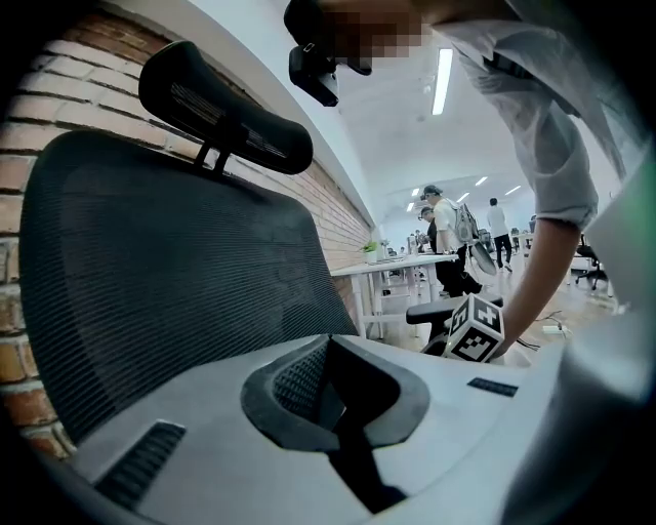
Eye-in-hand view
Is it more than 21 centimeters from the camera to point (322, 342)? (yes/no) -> no
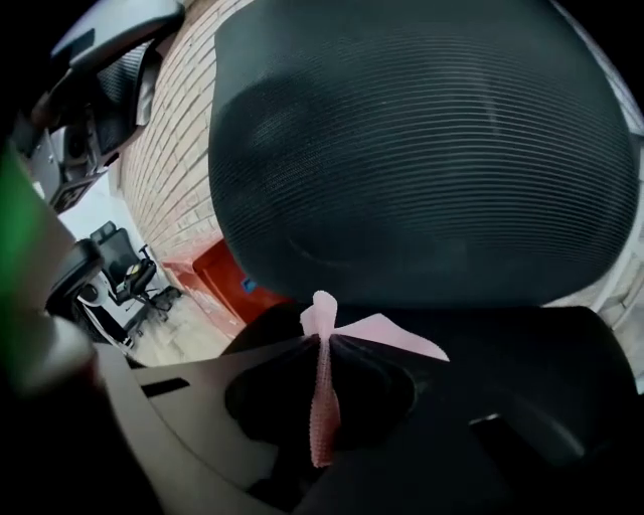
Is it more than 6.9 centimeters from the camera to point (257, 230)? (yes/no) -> yes
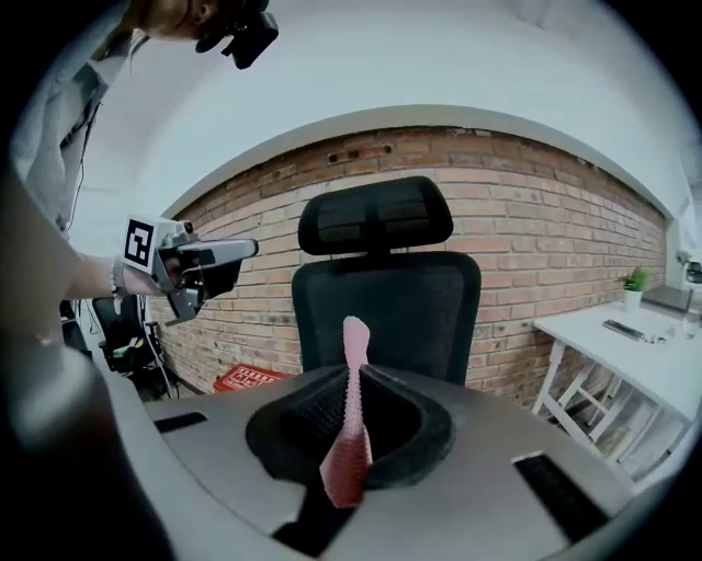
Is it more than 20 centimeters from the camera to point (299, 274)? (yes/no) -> yes
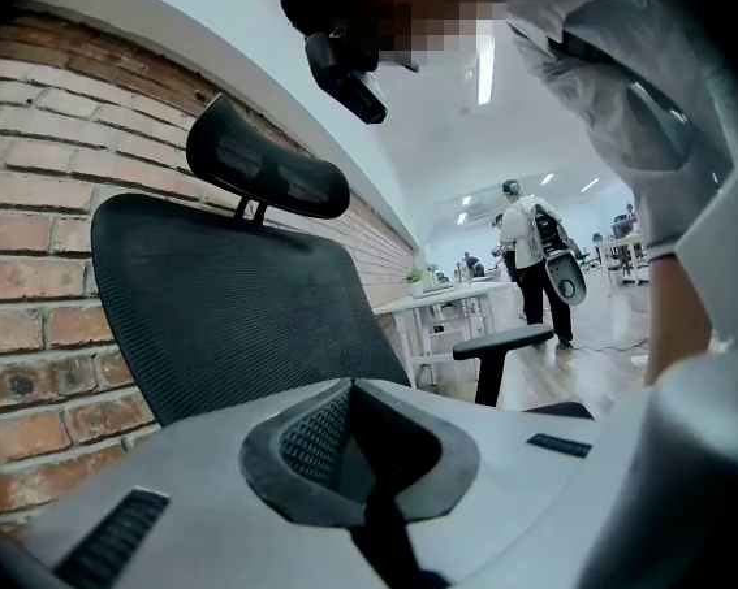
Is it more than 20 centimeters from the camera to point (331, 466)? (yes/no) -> no
